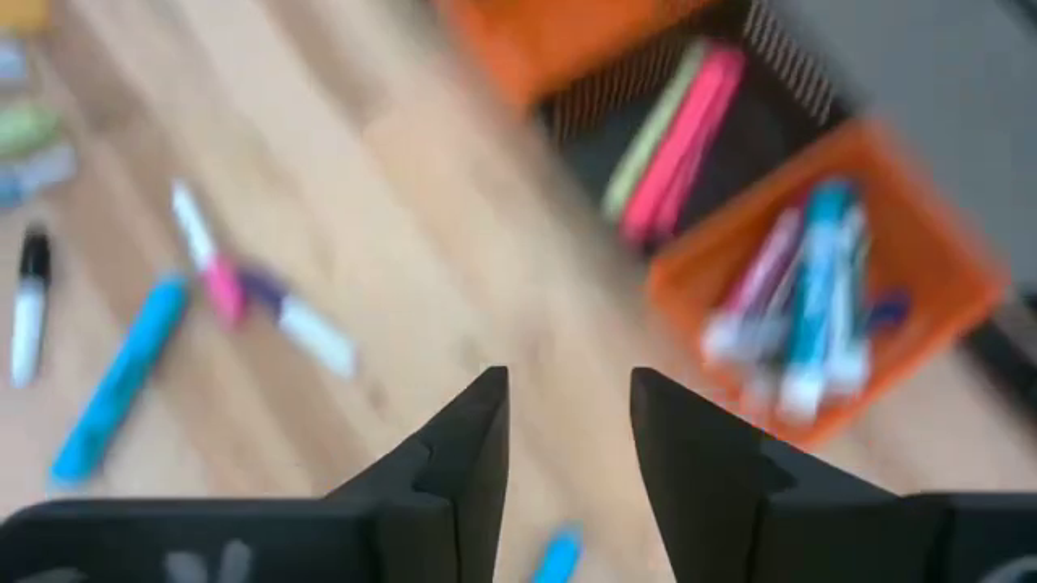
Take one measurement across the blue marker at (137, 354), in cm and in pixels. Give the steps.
True size: about 12.2 cm
Edge pixels: (64, 485), (181, 277)
Apparent size = sqrt((181 - 64)^2 + (485 - 277)^2) = 239 px
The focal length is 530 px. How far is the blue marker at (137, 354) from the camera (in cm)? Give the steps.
Distance = focal length * true size / apparent size = 530 * 12.2 / 239 = 27.1 cm
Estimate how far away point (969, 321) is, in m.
0.264
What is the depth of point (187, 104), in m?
0.328
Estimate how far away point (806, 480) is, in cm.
6.1
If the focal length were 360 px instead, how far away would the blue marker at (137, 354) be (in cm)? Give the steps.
Distance = focal length * true size / apparent size = 360 * 12.2 / 239 = 18.4 cm
